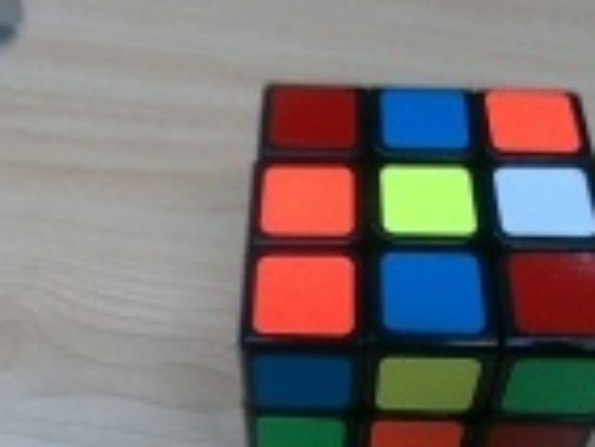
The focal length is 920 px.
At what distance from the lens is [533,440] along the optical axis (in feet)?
0.494

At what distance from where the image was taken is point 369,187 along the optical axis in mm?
150

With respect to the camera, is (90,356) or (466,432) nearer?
(466,432)

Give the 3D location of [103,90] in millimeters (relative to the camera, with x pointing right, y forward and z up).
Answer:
(-54, 252, 36)

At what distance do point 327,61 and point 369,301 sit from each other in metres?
0.135

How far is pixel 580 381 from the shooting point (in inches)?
5.44

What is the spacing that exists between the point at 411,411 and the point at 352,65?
13.4 centimetres

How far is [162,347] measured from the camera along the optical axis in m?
0.196

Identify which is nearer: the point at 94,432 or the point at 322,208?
the point at 322,208

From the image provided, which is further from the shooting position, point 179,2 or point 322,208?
point 179,2

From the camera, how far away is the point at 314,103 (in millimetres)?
162

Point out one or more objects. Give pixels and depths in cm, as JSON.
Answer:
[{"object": "puzzle cube", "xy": [436, 305], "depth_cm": 13.6}]

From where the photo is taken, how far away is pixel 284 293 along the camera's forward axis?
0.449 feet

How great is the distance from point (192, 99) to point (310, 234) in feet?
0.377

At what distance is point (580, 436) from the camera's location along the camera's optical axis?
0.150 metres

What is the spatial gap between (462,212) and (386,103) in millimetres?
27

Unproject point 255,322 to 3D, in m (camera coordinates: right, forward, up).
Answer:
(-0.006, 0.133, -0.015)

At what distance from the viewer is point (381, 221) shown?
0.146 meters
